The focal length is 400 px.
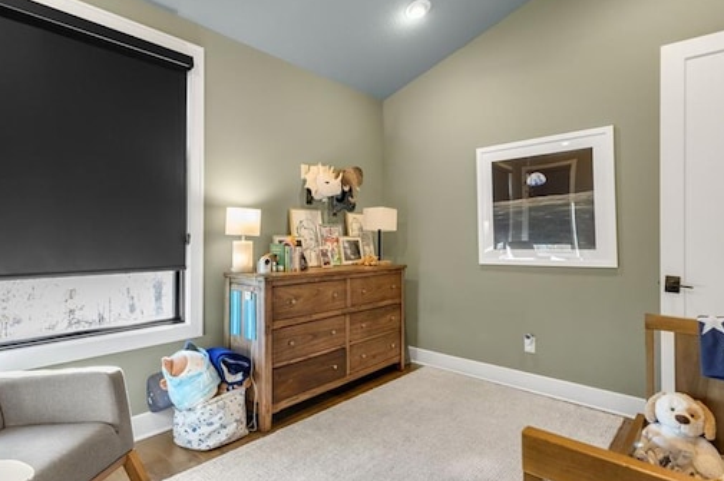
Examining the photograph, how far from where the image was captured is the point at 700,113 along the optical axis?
2.34 m

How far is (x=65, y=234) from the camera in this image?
1971mm

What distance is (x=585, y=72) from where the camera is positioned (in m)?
2.79

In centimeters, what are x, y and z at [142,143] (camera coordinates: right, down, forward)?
(-128, -56, 227)

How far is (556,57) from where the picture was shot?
291cm

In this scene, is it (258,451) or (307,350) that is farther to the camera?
(307,350)

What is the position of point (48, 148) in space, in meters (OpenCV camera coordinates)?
(-1.56, -0.46, 1.92)

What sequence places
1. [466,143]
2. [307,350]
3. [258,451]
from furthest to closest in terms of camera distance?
[466,143] → [307,350] → [258,451]

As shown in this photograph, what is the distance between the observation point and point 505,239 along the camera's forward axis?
312 centimetres

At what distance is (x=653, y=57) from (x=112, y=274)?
3.48 metres

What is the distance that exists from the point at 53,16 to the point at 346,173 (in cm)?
210

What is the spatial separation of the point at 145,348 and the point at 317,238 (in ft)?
4.84

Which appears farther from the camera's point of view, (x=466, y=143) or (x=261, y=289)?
(x=466, y=143)

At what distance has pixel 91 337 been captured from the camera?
82.5 inches

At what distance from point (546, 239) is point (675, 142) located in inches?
36.4

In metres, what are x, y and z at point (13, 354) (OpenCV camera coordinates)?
(-1.69, 0.55, 1.84)

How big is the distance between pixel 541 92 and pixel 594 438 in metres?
2.33

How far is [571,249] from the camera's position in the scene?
282 centimetres

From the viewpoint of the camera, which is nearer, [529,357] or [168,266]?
[168,266]

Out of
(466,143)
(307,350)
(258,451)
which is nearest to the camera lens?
(258,451)

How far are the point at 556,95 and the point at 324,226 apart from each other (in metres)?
2.00

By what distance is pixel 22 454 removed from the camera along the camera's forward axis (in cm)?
127

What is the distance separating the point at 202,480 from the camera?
183cm
